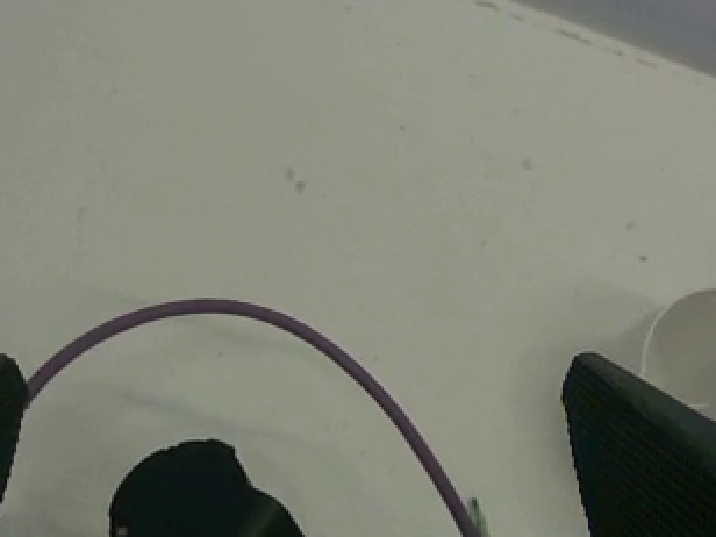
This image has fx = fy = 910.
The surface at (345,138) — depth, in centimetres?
Somewhere near 63.9 cm.
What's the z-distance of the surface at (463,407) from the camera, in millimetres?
The surface at (463,407) sits about 573 mm away.
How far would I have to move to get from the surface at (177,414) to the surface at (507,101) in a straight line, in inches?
Just about 14.1 in.
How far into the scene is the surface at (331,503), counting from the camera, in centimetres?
Depth: 52.1 cm.
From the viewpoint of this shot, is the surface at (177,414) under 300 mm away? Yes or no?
no
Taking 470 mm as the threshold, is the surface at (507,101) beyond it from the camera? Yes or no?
yes
